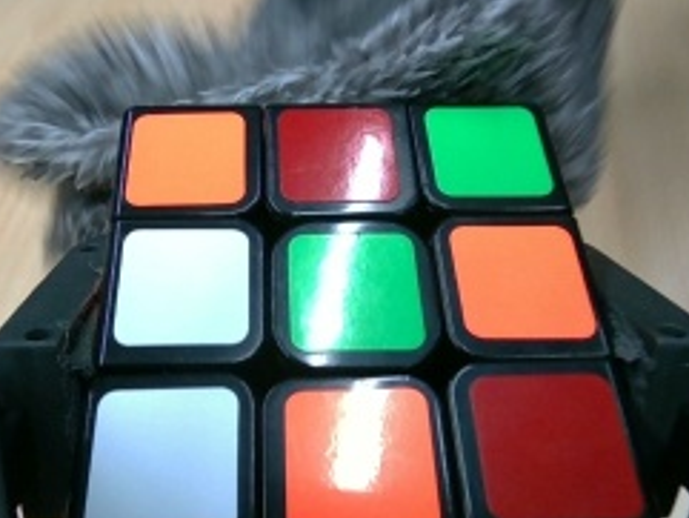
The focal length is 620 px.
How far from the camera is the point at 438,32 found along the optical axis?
0.086 m

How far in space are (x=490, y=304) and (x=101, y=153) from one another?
2.94 inches

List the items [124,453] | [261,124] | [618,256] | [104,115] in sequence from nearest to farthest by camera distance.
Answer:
[124,453]
[261,124]
[104,115]
[618,256]

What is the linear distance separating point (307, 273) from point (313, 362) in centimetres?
1.2

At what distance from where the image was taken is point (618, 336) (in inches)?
3.06

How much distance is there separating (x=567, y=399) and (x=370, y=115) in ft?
0.148

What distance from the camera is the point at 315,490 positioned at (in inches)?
2.54

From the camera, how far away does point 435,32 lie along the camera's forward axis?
0.086 meters

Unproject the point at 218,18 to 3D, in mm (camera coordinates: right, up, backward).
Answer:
(-79, 149, -386)

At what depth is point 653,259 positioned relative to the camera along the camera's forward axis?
22.4 cm

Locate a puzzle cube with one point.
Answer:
(344, 327)

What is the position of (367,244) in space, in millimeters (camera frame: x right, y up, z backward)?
(3, 2, -80)

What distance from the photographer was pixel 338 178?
84 millimetres

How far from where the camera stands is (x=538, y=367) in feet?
0.241

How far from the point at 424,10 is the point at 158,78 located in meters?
0.054

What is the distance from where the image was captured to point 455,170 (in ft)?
0.283

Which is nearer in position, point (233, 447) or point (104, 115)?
point (233, 447)

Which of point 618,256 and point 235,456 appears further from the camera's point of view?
point 618,256
